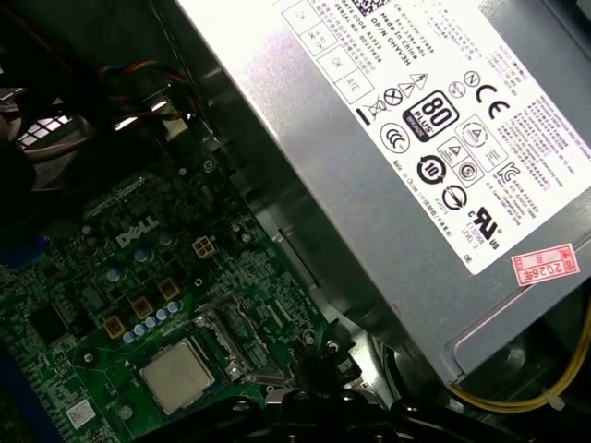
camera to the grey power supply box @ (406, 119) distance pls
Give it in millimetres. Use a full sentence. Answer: The estimated depth of the grey power supply box @ (406, 119) from the camera is 86 mm.
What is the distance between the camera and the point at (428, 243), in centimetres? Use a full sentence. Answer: The point at (428, 243) appears at a camera distance of 8.2 cm.
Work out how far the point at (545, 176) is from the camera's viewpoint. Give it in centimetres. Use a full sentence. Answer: The point at (545, 176) appears at a camera distance of 8.5 cm.
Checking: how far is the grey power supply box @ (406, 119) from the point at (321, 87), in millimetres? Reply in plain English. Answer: Straight-line distance, the grey power supply box @ (406, 119) to the point at (321, 87): 21 mm.
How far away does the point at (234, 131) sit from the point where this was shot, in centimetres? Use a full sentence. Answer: From the viewpoint of this photo, the point at (234, 131) is 14.1 cm away.
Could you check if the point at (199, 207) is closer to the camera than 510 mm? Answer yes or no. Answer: yes
